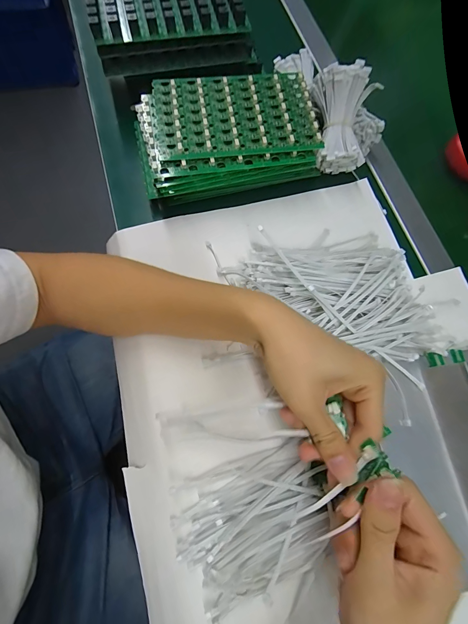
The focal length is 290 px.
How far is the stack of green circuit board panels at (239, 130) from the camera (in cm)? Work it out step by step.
Opposite edges: (136, 137), (321, 137)
Real span ≈ 23.1 cm
Apparent span = 321 - 136 = 185 px
Distance = focal length · real span / apparent span = 290 · 23.1 / 185 = 36.2 cm
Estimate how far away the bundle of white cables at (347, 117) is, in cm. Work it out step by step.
Opposite edges: (337, 62), (347, 172)
Real span ≈ 13.6 cm
Apparent span = √((347 - 337)² + (172 - 62)²) = 110 px
Distance = focal length · real span / apparent span = 290 · 13.6 / 110 = 35.9 cm
